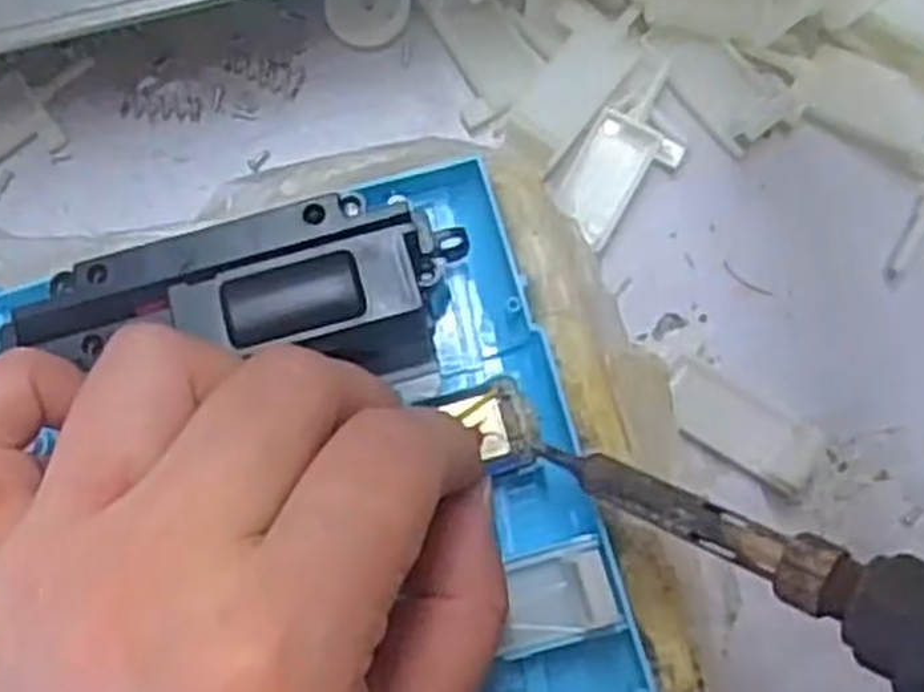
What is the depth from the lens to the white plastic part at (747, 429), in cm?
26.4
